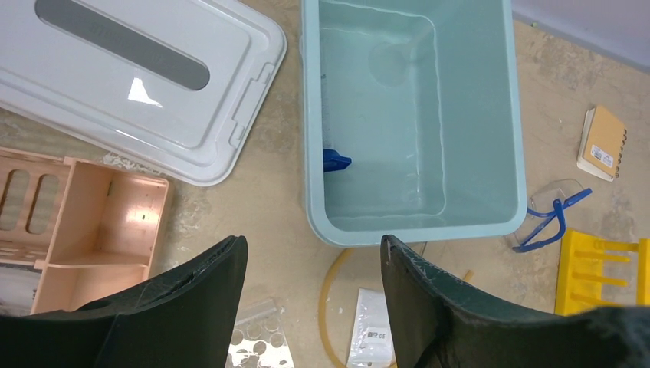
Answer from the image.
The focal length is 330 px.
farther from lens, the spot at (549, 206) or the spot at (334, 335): the spot at (549, 206)
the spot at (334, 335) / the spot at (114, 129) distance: 33 centimeters
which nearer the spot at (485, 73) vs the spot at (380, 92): the spot at (485, 73)
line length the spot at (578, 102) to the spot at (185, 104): 61 centimeters
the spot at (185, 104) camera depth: 35 centimeters
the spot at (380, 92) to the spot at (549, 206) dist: 33 centimeters
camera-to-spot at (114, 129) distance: 33 centimeters
